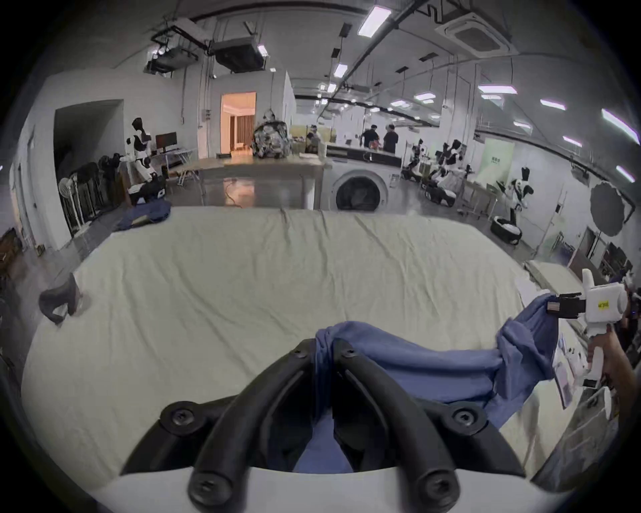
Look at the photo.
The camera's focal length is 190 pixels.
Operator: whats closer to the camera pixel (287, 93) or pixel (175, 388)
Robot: pixel (175, 388)
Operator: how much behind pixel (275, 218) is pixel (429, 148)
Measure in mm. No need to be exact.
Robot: 4522 mm
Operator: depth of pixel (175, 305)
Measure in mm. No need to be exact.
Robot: 324 mm
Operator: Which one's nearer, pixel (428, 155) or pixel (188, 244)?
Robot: pixel (188, 244)
